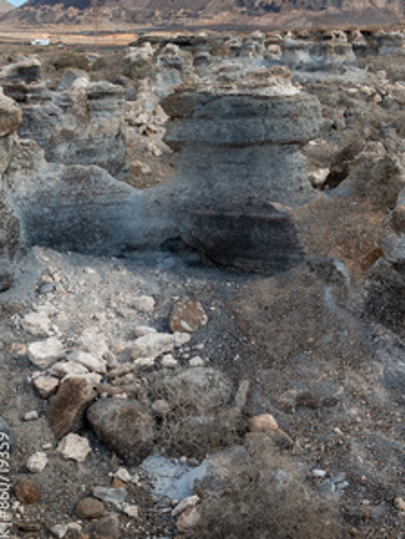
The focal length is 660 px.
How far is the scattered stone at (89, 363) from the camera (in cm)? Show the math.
Edge pixels: (69, 353), (106, 371)
Physical size ≈ 24.5 cm
Size in the image = √((106 - 69)² + (371 - 353)²) = 41 px
Depth = focal length · physical size / size in the image = 660 · 24.5 / 41 = 394.4 cm
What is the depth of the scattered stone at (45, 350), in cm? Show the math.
Edge pixels: (28, 358), (63, 346)
Physical size ≈ 22.5 cm
Size in the image = √((63 - 28)² + (358 - 346)²) = 37 px
Depth = focal length · physical size / size in the image = 660 · 22.5 / 37 = 401.4 cm
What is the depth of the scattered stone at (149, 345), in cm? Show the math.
Edge pixels: (130, 346), (174, 343)
Physical size ≈ 28.4 cm
Size in the image = √((174 - 130)² + (346 - 343)²) = 44 px
Depth = focal length · physical size / size in the image = 660 · 28.4 / 44 = 426.0 cm
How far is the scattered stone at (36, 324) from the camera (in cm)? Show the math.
Edge pixels: (20, 324), (51, 324)
Physical size ≈ 19.5 cm
Size in the image = 51 - 20 = 31 px
Depth = focal length · physical size / size in the image = 660 · 19.5 / 31 = 415.2 cm
